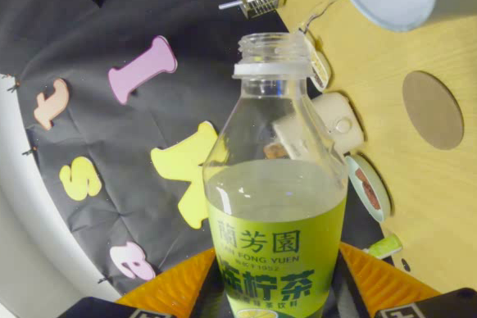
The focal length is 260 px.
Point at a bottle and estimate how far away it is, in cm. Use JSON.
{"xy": [272, 170], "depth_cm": 8.8}
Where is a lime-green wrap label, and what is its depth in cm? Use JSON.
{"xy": [275, 256], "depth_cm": 8.9}
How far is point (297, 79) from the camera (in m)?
0.097
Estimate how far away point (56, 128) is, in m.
0.815
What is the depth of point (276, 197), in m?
0.086
